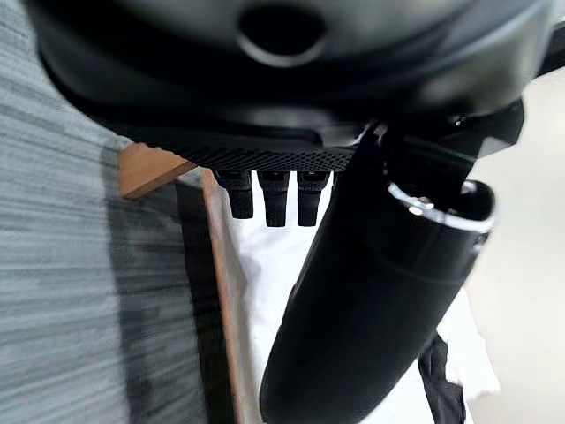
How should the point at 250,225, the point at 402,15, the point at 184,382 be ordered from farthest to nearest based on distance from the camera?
1. the point at 184,382
2. the point at 250,225
3. the point at 402,15

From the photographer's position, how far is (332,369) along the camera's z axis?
75 mm

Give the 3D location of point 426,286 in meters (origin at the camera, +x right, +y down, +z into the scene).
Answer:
(0.029, 0.014, 0.060)

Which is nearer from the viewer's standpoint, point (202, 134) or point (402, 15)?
point (402, 15)

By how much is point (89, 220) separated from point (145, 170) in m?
0.194

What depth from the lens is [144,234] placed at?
2.832 feet

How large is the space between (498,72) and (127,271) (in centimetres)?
91.2

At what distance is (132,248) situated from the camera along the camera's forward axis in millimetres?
812

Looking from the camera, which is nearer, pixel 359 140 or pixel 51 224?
pixel 359 140

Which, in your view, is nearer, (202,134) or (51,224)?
(202,134)

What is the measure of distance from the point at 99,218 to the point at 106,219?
0.018 m

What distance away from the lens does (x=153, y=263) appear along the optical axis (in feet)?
2.826

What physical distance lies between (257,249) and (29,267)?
1.667 feet

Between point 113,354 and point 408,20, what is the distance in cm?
88.3

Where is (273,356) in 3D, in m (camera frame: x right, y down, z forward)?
(-0.007, 0.045, 0.090)

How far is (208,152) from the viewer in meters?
0.076

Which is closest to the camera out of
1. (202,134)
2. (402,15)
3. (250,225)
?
(402,15)

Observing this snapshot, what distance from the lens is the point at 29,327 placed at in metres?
0.551

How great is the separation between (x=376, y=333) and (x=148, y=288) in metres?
0.908

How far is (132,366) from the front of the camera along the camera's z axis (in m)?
0.718

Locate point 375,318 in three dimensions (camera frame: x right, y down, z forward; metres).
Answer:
(0.019, 0.023, 0.064)

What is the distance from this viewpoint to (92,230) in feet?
2.365

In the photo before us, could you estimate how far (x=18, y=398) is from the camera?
0.501 meters
